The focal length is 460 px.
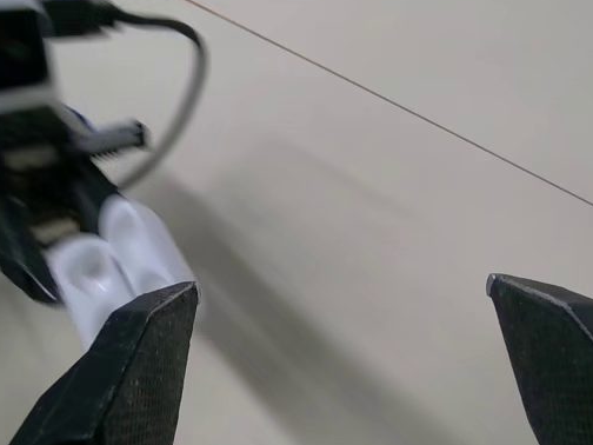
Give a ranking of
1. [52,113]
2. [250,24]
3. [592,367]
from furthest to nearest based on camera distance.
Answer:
[250,24] → [52,113] → [592,367]

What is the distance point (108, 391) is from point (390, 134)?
29.7 centimetres

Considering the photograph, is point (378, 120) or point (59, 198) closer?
point (59, 198)

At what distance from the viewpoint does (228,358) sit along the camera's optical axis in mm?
264

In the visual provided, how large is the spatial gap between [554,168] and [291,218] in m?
0.166

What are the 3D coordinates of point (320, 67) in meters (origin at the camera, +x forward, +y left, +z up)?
(0.406, -0.021, 0.134)

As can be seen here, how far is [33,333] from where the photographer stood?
319mm

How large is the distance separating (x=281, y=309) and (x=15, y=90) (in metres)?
0.170

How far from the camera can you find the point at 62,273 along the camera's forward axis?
0.457 feet

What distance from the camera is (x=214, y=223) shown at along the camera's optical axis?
329 mm

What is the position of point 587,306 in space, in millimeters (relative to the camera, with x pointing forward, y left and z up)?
(71, -47, -13)

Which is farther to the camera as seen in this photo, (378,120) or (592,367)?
(378,120)

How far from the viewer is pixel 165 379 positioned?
0.078 metres

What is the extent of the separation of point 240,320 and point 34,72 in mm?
166

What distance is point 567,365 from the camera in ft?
0.231

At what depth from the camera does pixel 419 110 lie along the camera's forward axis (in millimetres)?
337

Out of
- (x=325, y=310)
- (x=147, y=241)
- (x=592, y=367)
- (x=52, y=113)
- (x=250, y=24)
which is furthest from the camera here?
(x=250, y=24)

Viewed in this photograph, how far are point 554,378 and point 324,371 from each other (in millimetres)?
179

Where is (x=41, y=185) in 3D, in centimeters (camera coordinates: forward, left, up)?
(19.5, 10.7, 1.5)

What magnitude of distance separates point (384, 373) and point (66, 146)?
18.2 centimetres

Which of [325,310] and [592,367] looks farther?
[325,310]

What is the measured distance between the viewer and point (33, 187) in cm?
19.3

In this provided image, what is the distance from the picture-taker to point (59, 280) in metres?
0.140
